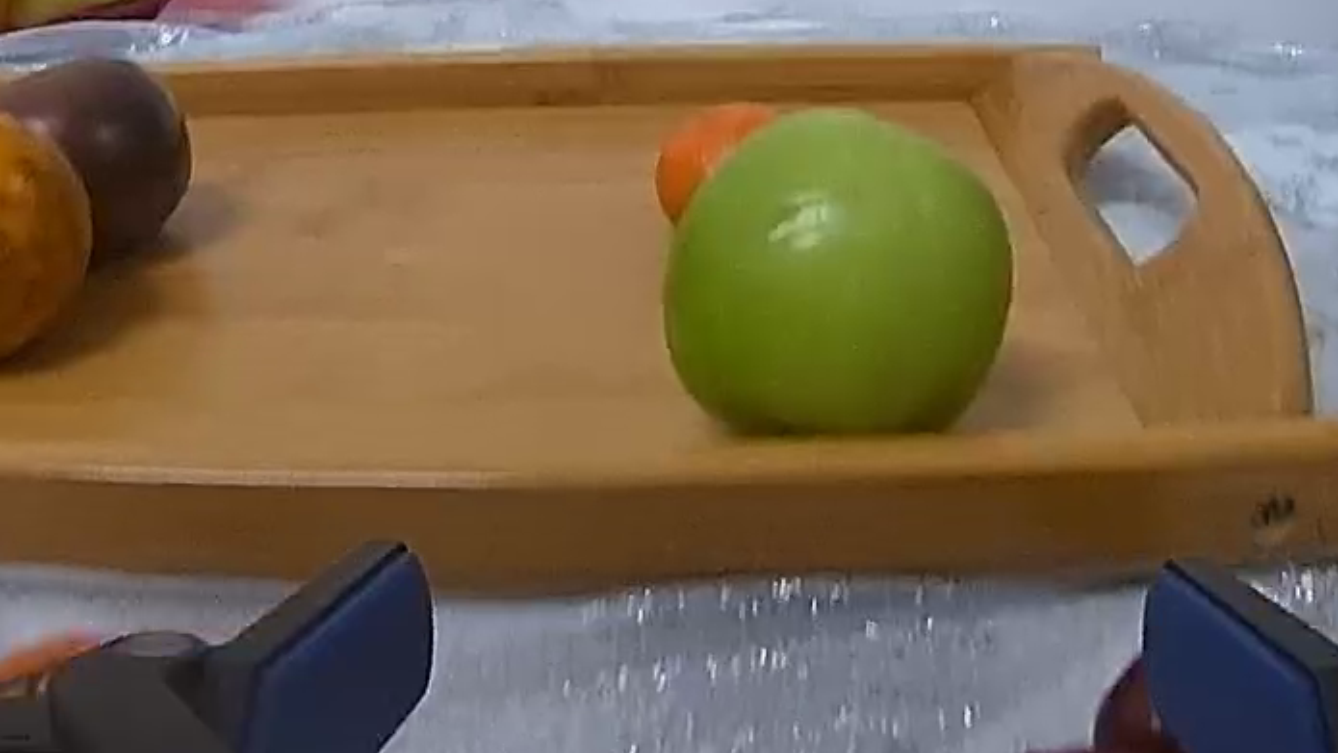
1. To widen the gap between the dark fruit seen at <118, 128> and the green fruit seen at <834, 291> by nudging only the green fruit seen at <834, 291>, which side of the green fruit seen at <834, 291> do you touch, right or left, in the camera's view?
Left.
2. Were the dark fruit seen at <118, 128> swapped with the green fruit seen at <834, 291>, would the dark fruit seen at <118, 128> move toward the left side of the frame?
No.
